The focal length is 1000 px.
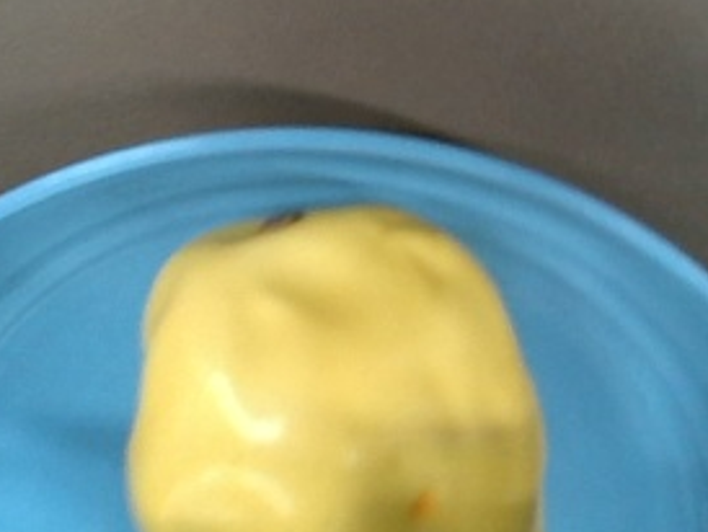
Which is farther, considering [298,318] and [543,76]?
[543,76]

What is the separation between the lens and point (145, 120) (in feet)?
0.578

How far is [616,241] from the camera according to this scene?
0.523 ft

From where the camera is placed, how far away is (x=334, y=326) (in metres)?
0.136

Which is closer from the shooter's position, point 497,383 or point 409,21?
point 497,383

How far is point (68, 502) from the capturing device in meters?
0.194

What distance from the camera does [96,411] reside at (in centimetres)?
18.6

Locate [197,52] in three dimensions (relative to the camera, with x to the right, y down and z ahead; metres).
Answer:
(-0.027, -0.037, 0.171)

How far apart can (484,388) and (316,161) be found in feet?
0.147

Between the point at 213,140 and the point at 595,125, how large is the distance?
0.223ft

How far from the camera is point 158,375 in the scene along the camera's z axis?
13.8cm

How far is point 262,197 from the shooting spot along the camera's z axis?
0.165 meters

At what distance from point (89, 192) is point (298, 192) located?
0.108 feet

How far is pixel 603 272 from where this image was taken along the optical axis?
165 mm

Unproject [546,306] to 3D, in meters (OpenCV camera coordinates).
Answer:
(0.033, 0.007, 0.171)

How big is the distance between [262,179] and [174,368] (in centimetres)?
3.9
